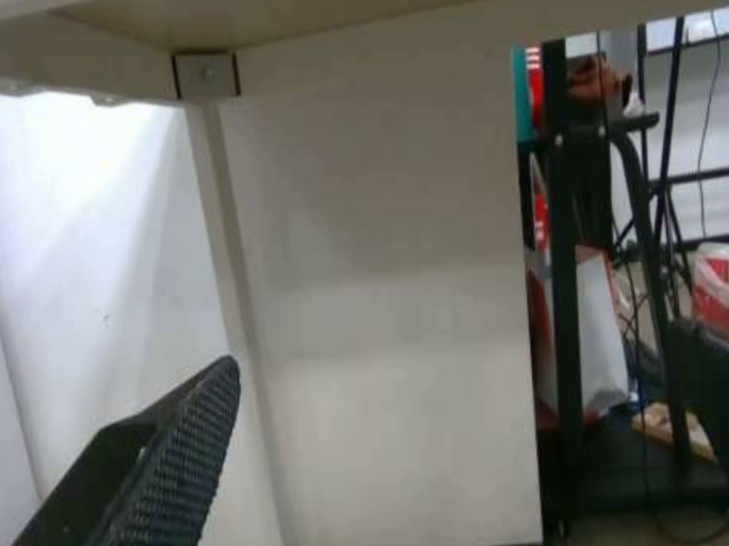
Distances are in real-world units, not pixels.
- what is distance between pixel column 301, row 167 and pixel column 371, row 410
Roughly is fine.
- roughly 12 inches
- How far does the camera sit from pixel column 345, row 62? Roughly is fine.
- roughly 27 inches
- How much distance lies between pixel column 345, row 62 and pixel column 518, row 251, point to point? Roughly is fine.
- roughly 13 inches
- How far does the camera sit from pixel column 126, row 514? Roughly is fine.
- roughly 3 inches
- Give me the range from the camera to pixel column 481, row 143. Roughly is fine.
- roughly 31 inches
